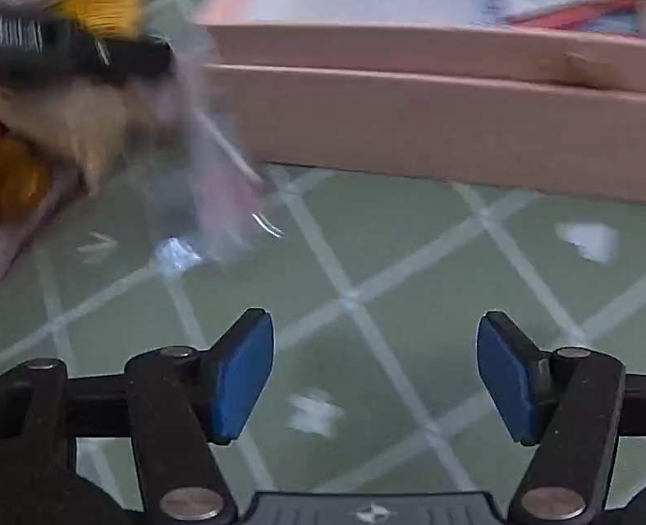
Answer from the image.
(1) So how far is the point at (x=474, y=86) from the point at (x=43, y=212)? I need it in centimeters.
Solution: About 18.3 centimeters, straight-line.
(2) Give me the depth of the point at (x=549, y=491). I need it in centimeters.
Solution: Estimated at 6.0 centimeters.
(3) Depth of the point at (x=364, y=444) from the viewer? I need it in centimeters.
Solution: About 17.5 centimeters.
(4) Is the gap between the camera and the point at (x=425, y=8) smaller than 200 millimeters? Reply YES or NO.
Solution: NO
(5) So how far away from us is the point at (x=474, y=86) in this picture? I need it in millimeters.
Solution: 155 millimeters.
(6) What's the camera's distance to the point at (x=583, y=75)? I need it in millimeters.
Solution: Approximately 142 millimeters.
